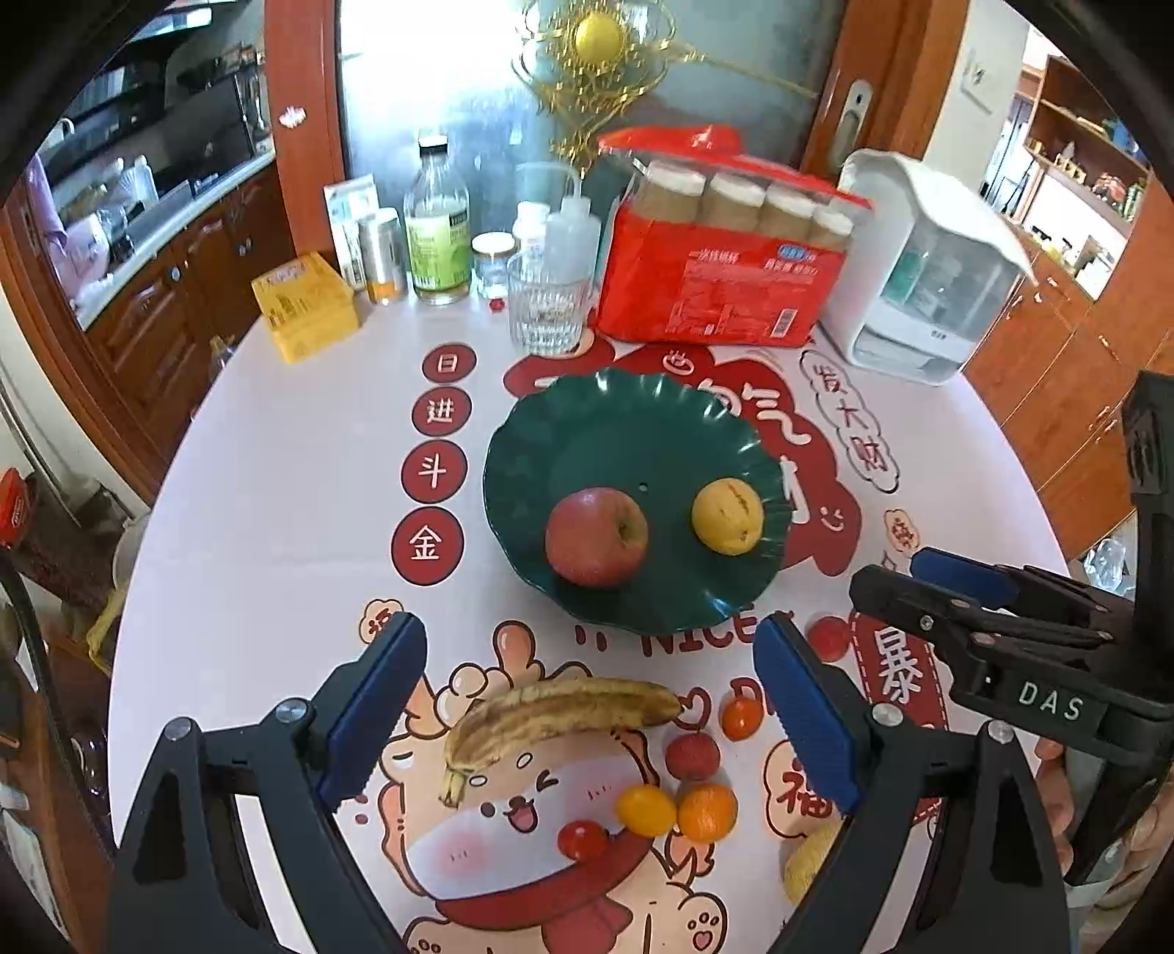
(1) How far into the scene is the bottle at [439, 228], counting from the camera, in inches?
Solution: Approximately 15.7 in.
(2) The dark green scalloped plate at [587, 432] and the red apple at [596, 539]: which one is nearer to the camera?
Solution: The red apple.
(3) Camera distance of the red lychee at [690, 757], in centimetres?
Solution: Approximately 22.8 cm.
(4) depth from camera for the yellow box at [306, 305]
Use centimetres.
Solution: Approximately 39.6 cm.
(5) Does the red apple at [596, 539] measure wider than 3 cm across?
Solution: Yes.
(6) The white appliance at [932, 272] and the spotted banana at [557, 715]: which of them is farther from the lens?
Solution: The white appliance.
